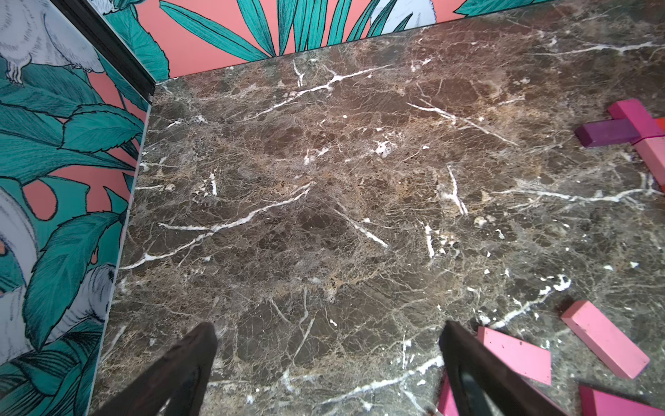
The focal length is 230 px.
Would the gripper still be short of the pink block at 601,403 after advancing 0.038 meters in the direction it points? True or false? True
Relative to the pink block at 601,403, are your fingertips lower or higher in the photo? Higher
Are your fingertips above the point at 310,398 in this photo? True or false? True
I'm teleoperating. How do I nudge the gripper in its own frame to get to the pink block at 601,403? 25.0 centimeters to the right, 16.1 centimeters down and 4.9 centimeters forward
